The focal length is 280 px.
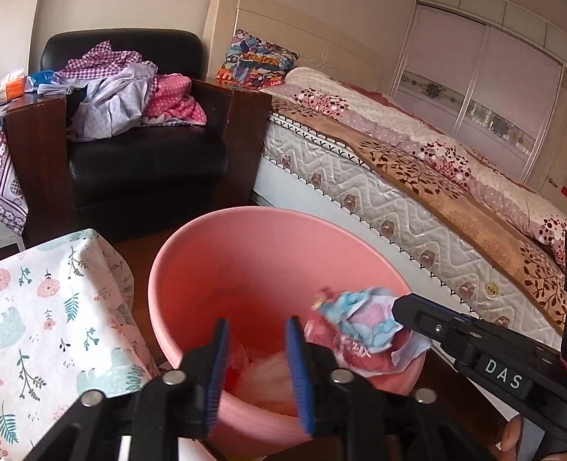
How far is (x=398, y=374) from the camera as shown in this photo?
16.0 centimetres

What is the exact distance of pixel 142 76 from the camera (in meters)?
0.812

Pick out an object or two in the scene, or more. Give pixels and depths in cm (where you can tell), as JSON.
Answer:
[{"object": "black armchair", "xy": [135, 149], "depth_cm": 75.3}, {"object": "clear crumpled plastic wrapper", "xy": [270, 376]}, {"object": "crumpled colourful wrapper", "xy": [356, 329], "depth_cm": 17.5}, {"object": "bed", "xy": [419, 166], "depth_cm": 83.4}, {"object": "pink plastic bin", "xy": [261, 261], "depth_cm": 31.4}, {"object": "flowered table", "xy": [18, 310]}]

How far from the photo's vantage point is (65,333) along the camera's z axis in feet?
0.483

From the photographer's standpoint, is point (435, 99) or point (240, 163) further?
point (435, 99)

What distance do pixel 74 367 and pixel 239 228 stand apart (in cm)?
20.0

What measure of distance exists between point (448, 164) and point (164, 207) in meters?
1.034

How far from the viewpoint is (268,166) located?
112.4 centimetres

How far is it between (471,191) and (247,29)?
1359mm

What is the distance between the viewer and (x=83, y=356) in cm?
13.8

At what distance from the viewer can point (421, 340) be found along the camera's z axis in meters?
0.166

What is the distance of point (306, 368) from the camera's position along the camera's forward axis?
0.267ft

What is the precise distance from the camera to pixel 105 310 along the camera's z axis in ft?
0.551

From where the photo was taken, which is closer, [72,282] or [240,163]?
[72,282]

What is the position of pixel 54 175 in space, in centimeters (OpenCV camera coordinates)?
(-63.5, -17.6, 56.9)

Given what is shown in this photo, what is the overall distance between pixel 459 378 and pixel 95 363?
1074mm

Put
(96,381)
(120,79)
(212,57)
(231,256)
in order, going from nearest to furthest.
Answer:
(96,381)
(231,256)
(120,79)
(212,57)

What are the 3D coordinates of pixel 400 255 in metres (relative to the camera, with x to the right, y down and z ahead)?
(0.360, 0.070, 0.792)
